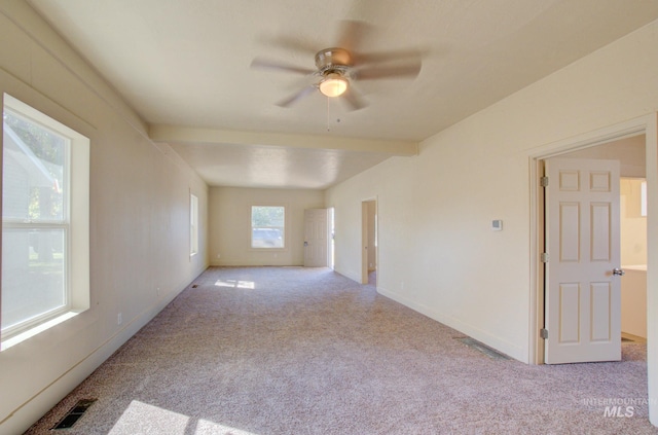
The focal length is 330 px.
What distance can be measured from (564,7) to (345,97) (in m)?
1.41

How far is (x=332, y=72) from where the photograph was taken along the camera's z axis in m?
2.37

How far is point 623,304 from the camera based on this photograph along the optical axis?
3881 mm

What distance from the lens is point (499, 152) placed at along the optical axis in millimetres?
3340

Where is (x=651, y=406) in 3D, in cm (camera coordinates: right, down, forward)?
(203, 119, 209)

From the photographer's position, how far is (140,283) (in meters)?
3.84

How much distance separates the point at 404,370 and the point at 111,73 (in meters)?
3.50

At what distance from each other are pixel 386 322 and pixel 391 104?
2.69 meters

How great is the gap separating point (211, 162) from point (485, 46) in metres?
5.27

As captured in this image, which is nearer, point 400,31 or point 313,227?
point 400,31

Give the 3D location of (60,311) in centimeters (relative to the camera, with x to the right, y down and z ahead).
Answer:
(-199, 69, 245)

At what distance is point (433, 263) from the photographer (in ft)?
14.8

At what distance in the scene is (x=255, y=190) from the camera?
10.2m

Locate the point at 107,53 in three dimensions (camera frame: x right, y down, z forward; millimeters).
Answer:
(-1618, -1194, 2420)

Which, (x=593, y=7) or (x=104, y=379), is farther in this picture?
(x=104, y=379)

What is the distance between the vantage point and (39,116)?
83.4 inches

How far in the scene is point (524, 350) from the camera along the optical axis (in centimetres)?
302

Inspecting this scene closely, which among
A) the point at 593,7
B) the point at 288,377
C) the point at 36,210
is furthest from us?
the point at 288,377

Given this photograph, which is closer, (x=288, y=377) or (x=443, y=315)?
(x=288, y=377)

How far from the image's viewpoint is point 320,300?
18.3 feet

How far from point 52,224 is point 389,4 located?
2688 mm

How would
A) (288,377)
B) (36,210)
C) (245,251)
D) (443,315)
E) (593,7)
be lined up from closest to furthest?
1. (593,7)
2. (36,210)
3. (288,377)
4. (443,315)
5. (245,251)

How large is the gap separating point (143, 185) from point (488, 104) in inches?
155
